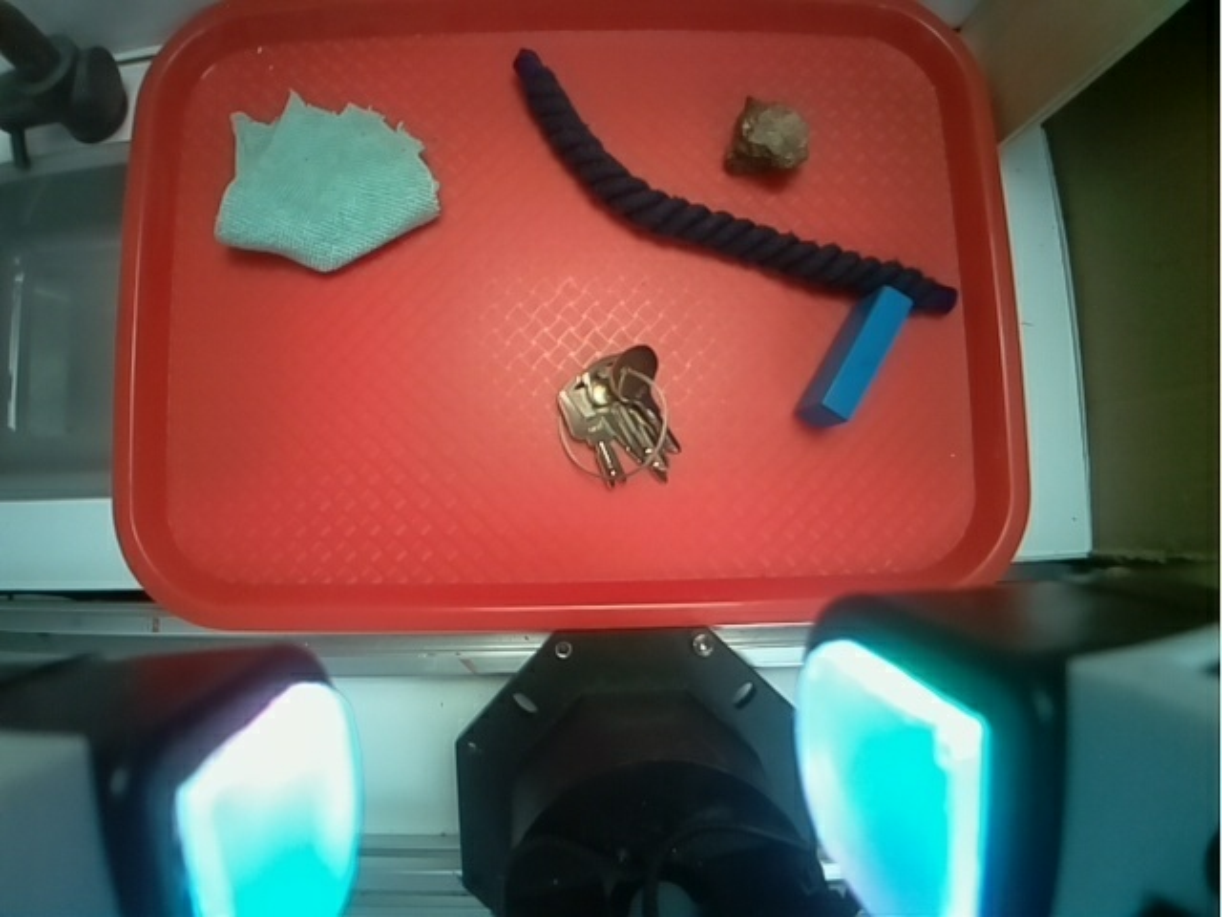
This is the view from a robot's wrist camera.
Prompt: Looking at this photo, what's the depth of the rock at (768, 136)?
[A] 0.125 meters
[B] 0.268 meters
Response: [B]

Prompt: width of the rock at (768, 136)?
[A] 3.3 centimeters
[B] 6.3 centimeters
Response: [A]

